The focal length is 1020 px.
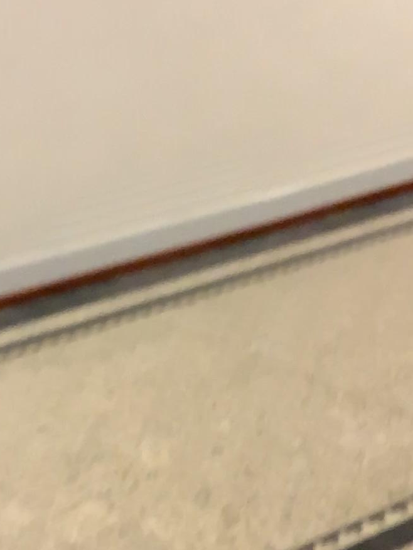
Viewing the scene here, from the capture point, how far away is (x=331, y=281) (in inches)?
187

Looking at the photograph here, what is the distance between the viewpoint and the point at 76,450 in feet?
10.8

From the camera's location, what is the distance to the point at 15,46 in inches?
194

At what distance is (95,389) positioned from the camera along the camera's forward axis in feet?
12.7

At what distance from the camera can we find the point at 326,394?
3.53 meters

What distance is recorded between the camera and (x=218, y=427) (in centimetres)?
335

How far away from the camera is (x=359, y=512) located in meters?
2.67

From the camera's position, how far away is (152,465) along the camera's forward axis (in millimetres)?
3119

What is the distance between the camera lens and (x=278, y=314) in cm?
455
